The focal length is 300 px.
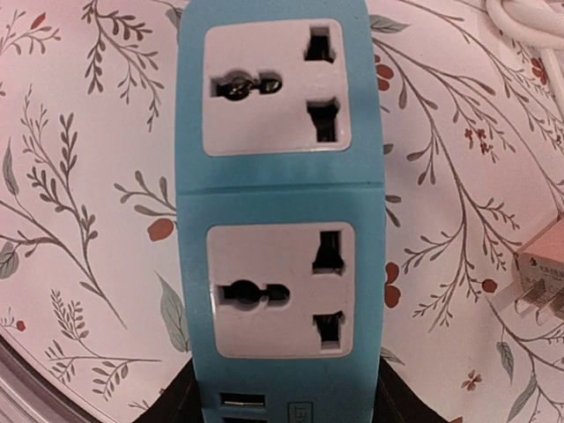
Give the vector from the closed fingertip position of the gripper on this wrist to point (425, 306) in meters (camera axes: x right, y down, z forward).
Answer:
(0.051, -0.018, 0.004)

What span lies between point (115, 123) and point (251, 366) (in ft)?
0.31

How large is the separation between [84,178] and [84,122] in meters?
0.02

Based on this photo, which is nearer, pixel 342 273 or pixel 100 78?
pixel 342 273

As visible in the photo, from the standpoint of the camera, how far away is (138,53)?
97 millimetres

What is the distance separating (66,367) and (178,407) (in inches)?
3.67

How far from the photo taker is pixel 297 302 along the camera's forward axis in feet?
0.22

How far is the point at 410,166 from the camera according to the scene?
3.77 inches

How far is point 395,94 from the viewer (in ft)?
0.31

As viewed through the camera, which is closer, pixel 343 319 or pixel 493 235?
pixel 343 319

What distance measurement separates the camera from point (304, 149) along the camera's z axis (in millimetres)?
65

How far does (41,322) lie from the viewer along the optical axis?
0.10 meters

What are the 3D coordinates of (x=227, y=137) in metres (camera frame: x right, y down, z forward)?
(-0.013, -0.017, 0.066)

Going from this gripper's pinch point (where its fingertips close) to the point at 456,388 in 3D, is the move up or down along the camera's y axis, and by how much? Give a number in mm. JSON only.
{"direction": "down", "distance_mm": 24}

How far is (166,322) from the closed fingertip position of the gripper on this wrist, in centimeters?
4.6

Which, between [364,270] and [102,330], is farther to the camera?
[102,330]

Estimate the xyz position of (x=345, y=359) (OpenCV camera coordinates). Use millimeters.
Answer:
(15, 37, 67)

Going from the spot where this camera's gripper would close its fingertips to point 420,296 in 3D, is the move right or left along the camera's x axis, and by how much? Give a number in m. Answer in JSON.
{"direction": "right", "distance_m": 0.048}

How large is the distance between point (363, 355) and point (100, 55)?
14.1 centimetres

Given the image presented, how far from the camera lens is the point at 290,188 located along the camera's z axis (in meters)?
0.07

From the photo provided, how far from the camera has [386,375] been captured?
0.07 metres

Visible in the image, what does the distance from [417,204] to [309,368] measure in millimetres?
64

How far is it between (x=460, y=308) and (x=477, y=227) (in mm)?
32

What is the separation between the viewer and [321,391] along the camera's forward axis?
68 millimetres

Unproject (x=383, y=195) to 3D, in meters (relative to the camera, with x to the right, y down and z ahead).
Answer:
(0.023, -0.003, 0.065)
